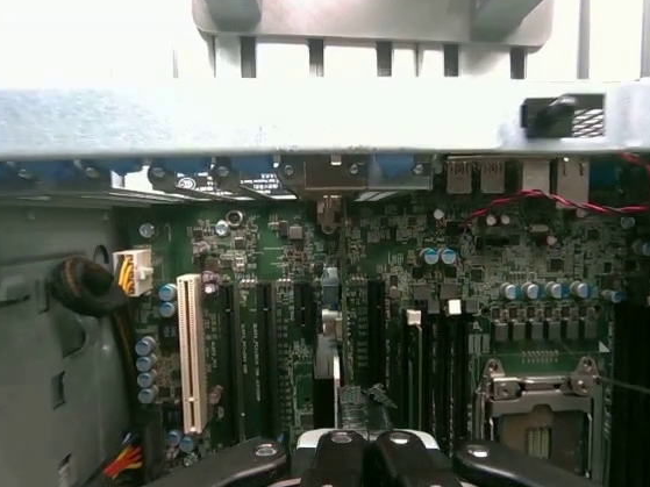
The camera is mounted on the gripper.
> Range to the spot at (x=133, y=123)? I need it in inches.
Approximately 4.1 in.
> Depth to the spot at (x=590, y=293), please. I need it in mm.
Approximately 253 mm.
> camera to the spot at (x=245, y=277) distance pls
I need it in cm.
Approximately 25.7 cm.
